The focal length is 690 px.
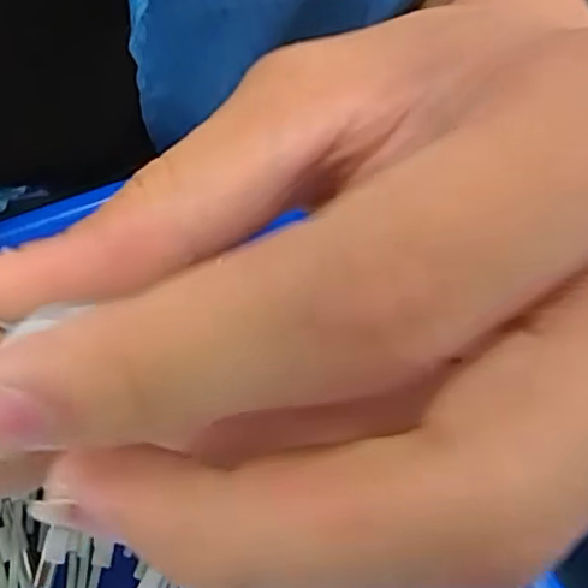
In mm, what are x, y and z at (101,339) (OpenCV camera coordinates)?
(-21, 5, 73)

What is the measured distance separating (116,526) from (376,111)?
0.235ft

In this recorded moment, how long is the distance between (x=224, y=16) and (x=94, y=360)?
16.4cm

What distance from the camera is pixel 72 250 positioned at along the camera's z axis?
0.315 feet

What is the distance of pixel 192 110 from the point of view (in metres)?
0.240

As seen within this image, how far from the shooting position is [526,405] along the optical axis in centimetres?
8.1

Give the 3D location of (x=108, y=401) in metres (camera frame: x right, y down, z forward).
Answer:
(-0.020, 0.011, 0.072)

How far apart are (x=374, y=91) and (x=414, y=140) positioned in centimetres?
1.1

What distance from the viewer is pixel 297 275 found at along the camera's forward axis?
2.79 inches

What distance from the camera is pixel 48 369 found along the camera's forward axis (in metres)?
0.073

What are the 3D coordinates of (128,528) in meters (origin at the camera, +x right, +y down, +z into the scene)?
(-0.020, 0.028, 0.081)

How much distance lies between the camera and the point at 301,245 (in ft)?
0.240

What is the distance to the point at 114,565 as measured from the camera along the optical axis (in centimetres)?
17.7

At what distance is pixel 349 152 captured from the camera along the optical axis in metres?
0.112

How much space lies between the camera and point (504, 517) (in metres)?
0.074
